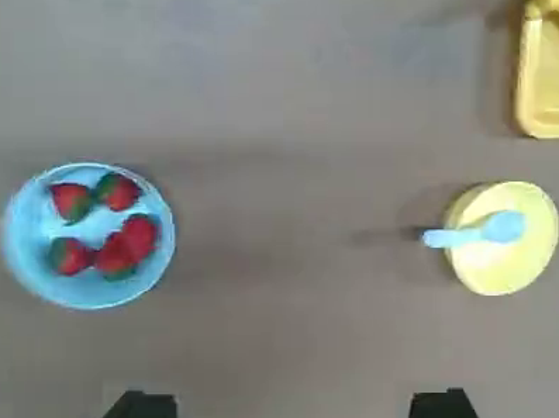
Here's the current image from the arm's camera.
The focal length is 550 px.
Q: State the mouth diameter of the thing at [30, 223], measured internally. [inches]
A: 4.4
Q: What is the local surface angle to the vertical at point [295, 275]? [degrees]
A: 90
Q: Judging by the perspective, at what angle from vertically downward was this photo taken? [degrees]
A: 19
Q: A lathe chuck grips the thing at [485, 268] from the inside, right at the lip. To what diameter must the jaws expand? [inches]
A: 4.2
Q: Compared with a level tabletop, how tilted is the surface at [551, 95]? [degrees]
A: 2
